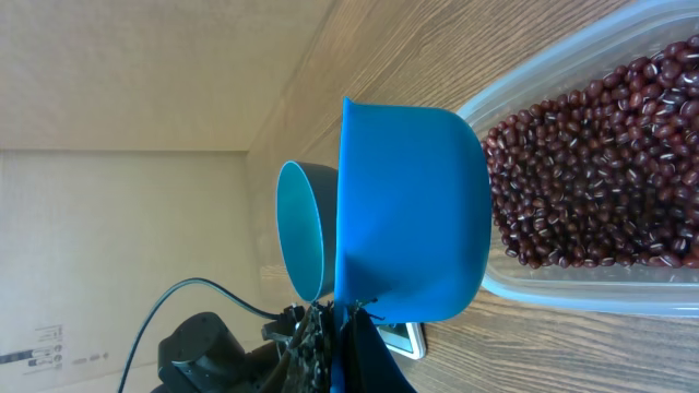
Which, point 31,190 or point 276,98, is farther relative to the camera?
point 31,190

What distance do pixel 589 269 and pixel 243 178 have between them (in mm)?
1069

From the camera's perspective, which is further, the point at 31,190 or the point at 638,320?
the point at 31,190

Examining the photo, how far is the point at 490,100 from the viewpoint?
19.3 cm

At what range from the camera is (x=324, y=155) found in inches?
22.97

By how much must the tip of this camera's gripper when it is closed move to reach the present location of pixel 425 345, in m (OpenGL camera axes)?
(0.084, -0.127, -0.283)

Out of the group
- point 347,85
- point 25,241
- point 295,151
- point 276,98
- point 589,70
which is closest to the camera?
point 589,70

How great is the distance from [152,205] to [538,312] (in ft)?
3.374

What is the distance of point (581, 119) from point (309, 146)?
1.648 feet

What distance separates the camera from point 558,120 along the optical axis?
0.615 ft

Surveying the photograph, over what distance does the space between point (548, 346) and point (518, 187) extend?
12.6 centimetres

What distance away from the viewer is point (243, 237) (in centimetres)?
113.5

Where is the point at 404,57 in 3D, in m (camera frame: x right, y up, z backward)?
(0.061, 0.144, -0.371)

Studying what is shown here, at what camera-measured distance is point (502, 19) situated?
0.854 feet

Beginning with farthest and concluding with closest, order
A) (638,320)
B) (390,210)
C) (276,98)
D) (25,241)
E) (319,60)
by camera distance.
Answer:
(25,241), (276,98), (319,60), (638,320), (390,210)

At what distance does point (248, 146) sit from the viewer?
108.4 centimetres

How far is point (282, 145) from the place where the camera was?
792 millimetres

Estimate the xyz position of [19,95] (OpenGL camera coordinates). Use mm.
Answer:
(-567, 172, -608)

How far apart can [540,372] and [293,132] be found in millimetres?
588

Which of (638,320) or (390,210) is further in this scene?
(638,320)

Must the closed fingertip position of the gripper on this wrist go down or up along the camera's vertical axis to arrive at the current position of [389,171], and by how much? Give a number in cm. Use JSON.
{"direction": "up", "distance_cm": 4.1}

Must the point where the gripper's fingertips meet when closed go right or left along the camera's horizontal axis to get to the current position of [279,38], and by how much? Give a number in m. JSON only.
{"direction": "left", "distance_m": 0.111}

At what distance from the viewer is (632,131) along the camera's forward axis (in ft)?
0.534

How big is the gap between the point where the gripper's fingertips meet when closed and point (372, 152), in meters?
0.047

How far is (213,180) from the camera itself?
1.101m

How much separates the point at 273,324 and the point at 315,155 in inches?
13.33

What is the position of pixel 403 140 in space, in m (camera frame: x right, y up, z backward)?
(0.016, 0.015, -0.099)
